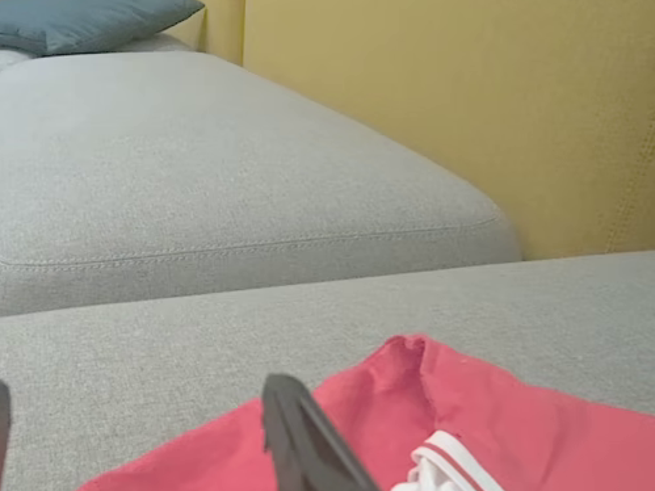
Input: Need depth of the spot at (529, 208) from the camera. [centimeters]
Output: ~77.9 centimeters
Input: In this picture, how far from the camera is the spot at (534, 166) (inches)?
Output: ~30.5 inches
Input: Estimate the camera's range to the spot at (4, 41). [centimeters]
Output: ~155.2 centimeters
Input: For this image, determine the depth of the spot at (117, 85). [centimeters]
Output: ~108.4 centimeters
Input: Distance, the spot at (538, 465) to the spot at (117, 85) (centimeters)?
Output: ~99.5 centimeters
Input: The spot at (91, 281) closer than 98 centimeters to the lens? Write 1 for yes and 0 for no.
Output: 1
